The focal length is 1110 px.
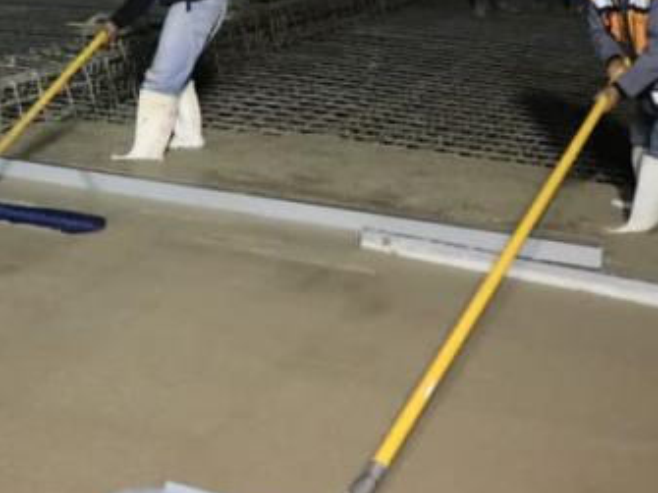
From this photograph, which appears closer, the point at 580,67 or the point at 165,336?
the point at 165,336

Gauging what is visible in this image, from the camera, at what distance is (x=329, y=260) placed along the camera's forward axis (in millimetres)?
4180

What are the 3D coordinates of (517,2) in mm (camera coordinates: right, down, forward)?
(1655, -2138, 9541)

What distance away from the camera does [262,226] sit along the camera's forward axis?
14.8 feet

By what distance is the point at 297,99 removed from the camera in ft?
21.3

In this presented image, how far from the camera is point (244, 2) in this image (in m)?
8.14

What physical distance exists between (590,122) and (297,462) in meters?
1.53

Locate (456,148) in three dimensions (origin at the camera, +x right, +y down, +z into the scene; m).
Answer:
(0.65, -0.50, 5.56)

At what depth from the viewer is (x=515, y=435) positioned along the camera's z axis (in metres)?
3.02

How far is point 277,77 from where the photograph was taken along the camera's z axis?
700 cm

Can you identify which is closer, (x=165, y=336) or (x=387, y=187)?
(x=165, y=336)

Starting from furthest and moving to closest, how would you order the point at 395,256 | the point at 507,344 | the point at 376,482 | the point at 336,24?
the point at 336,24
the point at 395,256
the point at 507,344
the point at 376,482

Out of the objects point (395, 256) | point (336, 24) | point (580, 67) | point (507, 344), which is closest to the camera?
point (507, 344)

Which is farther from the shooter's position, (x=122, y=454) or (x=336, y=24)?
(x=336, y=24)

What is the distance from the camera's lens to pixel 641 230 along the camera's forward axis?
4403 millimetres

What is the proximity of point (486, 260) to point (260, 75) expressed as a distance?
3.39m

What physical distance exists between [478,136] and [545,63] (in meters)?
1.78

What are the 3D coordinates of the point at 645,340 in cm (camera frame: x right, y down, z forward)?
(102, 30, 354)

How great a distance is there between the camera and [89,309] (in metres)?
3.79

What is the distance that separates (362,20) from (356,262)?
5.11 meters

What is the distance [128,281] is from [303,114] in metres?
2.41

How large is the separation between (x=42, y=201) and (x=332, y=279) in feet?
4.95

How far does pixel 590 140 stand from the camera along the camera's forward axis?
559 cm
